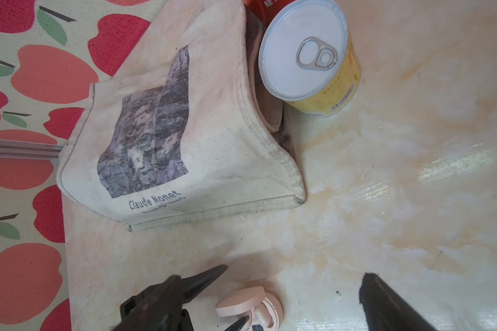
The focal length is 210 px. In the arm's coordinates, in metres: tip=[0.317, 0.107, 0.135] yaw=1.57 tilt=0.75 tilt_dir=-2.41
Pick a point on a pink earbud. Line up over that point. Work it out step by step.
Pink earbud: pixel (263, 310)
Where the gripper would land: (339, 234)
Gap right in the picture ~ -0.073 m
Gap up in the picture ~ -0.078 m
Picture right, in the arm's axes = (cos(yaw), sin(yaw)) = (cos(1.57), sin(1.57)) = (0.001, 1.000)
Picture up, in the arm's axes = (-sin(yaw), cos(yaw)) = (-1.000, 0.001)
Move = gap right * picture right + gap up * picture up = -0.073 * (0.001, 1.000) + (-0.078) * (-1.000, 0.001) = (0.078, -0.073) m
Goal = tip + move = (0.317, 0.107) + (0.078, -0.073) = (0.395, 0.034) m
Distance to move = sqrt(0.078**2 + (-0.073)**2) = 0.107 m
Lined up before the move (within 0.02 m)? 0.107 >= 0.02, so no
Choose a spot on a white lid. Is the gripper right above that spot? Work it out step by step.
White lid: pixel (303, 46)
Where the gripper would land: (339, 234)
Gap right in the picture ~ -0.010 m
Gap up in the picture ~ 0.145 m
Picture right, in the arm's axes = (cos(yaw), sin(yaw)) = (cos(1.57), sin(1.57)) = (0.001, 1.000)
Picture up, in the arm's axes = (-sin(yaw), cos(yaw)) = (-1.000, 0.001)
Move = gap right * picture right + gap up * picture up = -0.010 * (0.001, 1.000) + 0.145 * (-1.000, 0.001) = (-0.145, -0.010) m
Goal = tip + move = (0.317, 0.107) + (-0.145, -0.010) = (0.172, 0.097) m
Distance to move = sqrt((-0.145)**2 + (-0.010)**2) = 0.145 m
Lined up (within 0.02 m)? 0.145 >= 0.02, so no
